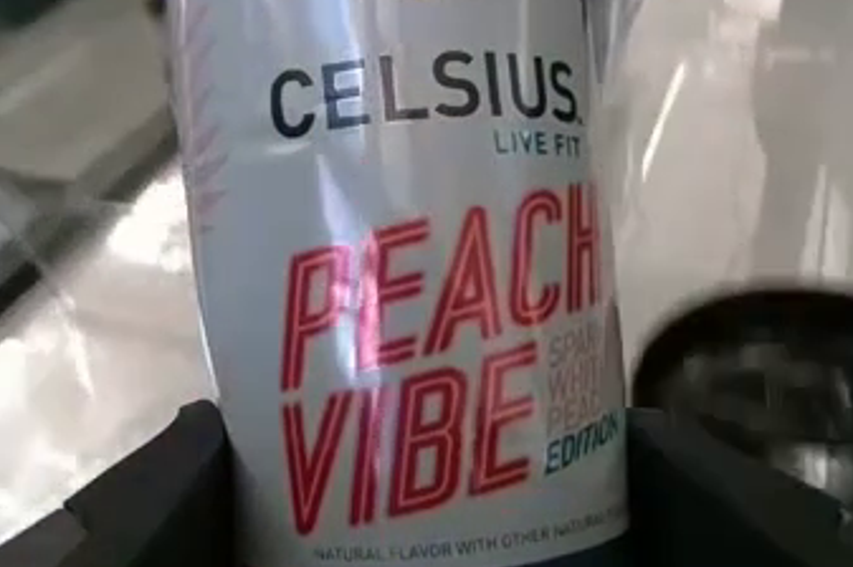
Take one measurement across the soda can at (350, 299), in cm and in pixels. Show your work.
Real size ≈ 4.6 cm
Endpoints: (204, 313), (615, 275)
Size in the image = √((615 - 204)² + (313 - 275)²) = 413 px
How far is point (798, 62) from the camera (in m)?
0.488
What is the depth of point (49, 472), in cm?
34.0
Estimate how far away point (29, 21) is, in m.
3.440
